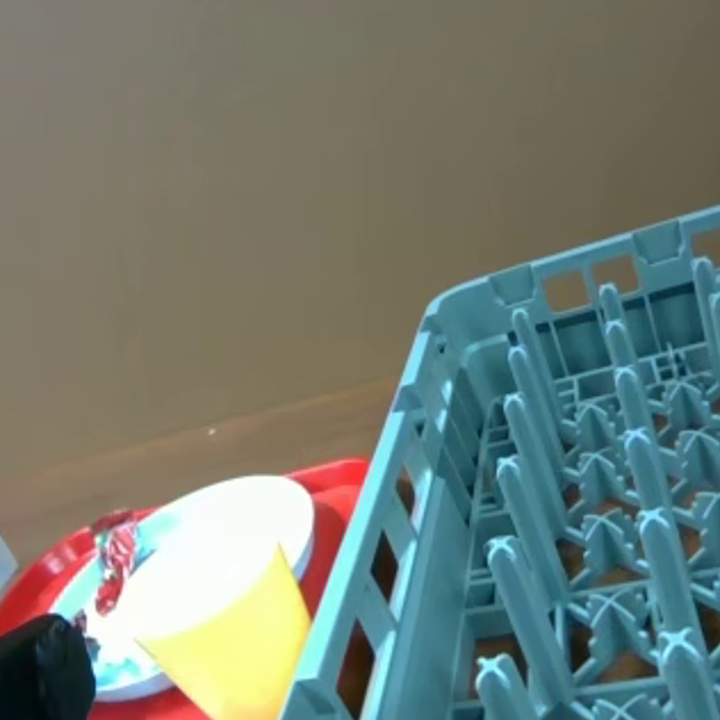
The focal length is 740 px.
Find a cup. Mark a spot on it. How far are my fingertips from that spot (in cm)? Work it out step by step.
Where the fingertips would meet: at (428, 654), depth ~ 9.5 cm
Cup: at (213, 614), depth ~ 29.9 cm
Forward = object depth - fingertip depth = 29.9 - 9.5 = 20.4 cm
Right of the fingertips ~ -8.8 cm
Down from the fingertips ~ 5.9 cm
Straight-line distance = sqrt(forward**2 + right**2 + down**2) = sqrt(20.4**2 + (-8.8)**2 + 5.9**2) = 23.0 cm
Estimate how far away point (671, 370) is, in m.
0.457
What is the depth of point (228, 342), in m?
0.679
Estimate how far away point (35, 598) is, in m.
0.526
